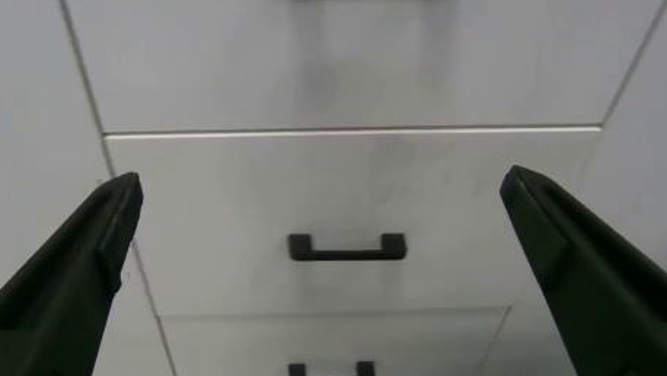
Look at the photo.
### Estimate how far the point at (278, 127) lies from the point at (242, 350) in the physical scene. Measure in mm. A rough figure will do.
287 mm

### Tell me the distance from the camera to the point at (441, 244). Measure in mm. A rough figure will do.
425 mm

### I'd like the distance from the camera to the point at (485, 347). Measure in mm. A rough figure will do.
540 mm

